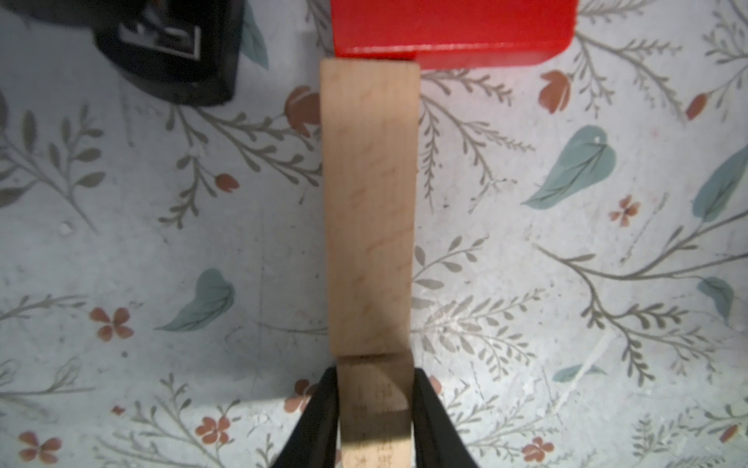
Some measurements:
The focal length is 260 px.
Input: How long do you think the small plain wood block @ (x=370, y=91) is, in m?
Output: 0.07 m
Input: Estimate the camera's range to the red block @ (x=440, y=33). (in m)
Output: 0.06 m
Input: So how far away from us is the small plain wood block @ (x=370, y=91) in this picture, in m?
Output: 0.06 m
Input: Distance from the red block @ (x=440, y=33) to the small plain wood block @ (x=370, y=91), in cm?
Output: 2 cm
